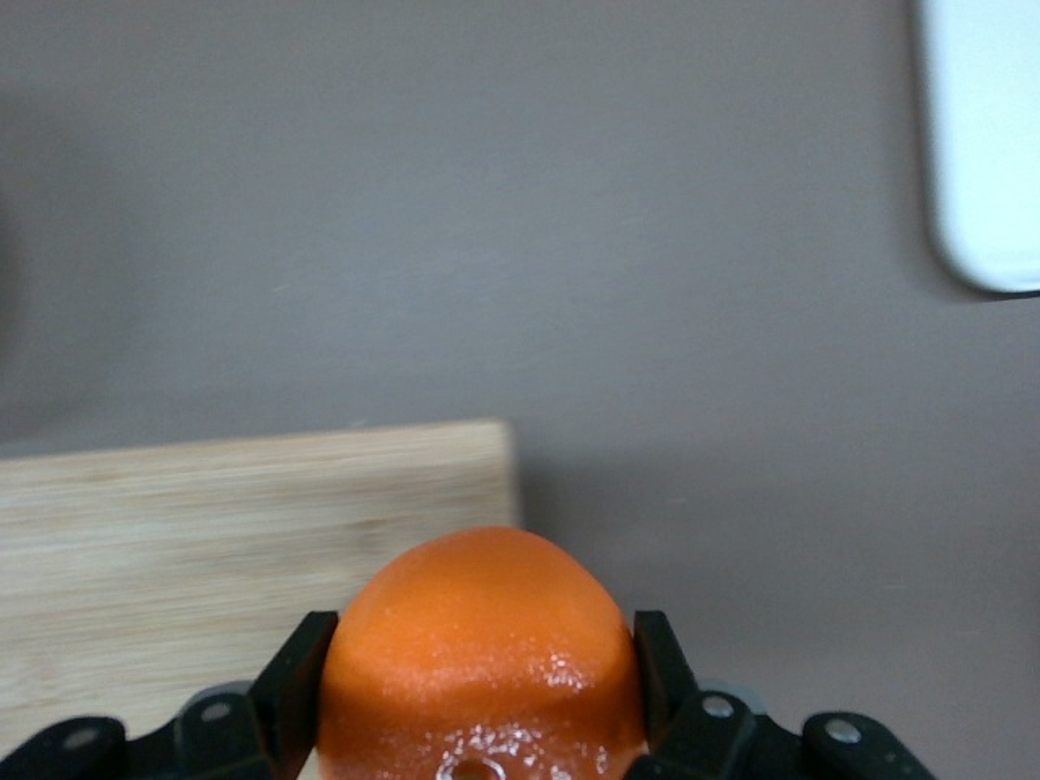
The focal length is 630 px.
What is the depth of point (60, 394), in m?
0.24
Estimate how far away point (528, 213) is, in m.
0.26
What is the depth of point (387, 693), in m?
0.12
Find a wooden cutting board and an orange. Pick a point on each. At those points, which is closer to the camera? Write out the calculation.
Wooden cutting board: at (160, 569), depth ≈ 23.3 cm
Orange: at (481, 662), depth ≈ 12.0 cm
Comparison: 12.0 < 23.3
Closer: orange
